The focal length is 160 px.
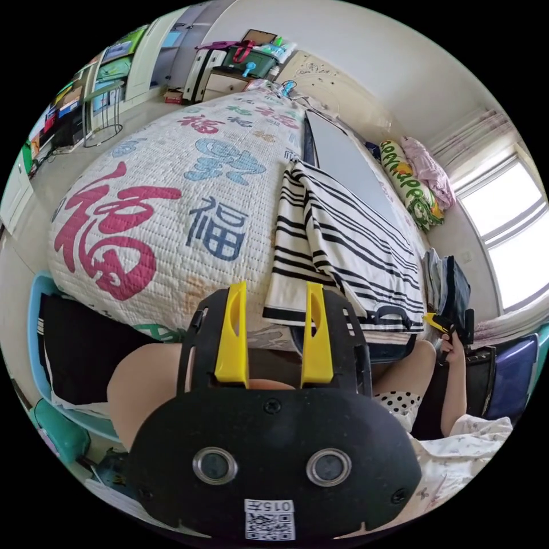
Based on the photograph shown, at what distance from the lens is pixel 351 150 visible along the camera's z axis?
0.826 meters

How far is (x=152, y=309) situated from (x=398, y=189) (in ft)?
6.573

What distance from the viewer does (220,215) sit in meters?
0.234

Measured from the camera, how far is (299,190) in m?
0.343

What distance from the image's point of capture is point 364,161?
0.862 meters

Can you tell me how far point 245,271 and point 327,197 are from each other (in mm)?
292

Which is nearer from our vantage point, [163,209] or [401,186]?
[163,209]

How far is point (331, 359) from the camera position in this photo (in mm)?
67

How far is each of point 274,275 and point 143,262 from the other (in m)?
0.192

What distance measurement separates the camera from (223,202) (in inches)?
9.72

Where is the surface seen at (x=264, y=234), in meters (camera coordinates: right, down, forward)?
(-0.021, -0.077, 0.262)

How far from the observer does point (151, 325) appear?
230 mm

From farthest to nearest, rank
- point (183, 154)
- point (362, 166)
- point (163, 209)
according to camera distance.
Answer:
point (362, 166), point (183, 154), point (163, 209)

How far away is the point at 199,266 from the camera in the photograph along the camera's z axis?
205mm

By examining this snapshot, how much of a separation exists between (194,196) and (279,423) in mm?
293

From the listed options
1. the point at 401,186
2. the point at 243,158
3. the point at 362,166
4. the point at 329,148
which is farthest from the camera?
the point at 401,186

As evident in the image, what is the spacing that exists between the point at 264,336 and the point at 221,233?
0.199m

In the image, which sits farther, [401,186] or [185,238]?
[401,186]

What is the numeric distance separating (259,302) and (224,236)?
0.367ft

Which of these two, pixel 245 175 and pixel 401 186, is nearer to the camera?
pixel 245 175

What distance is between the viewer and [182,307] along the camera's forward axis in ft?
0.679

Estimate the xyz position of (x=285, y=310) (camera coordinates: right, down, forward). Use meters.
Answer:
(0.012, 0.046, 0.239)

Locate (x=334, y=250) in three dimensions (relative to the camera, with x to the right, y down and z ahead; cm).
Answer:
(11.3, -5.9, 30.2)
